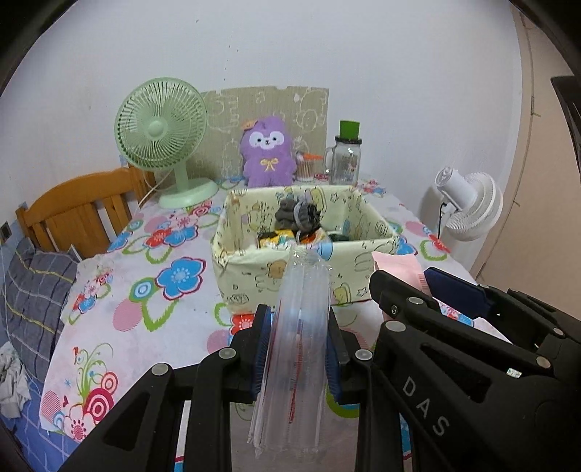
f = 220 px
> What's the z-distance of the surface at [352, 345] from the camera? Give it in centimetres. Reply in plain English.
Its depth is about 8.4 centimeters.
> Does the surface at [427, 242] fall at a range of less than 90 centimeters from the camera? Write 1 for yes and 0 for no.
1
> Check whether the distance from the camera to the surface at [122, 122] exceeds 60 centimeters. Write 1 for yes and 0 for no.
0
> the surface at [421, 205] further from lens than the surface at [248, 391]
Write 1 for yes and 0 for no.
1
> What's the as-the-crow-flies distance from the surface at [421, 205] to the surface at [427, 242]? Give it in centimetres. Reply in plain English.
Roughly 54.1 centimeters.
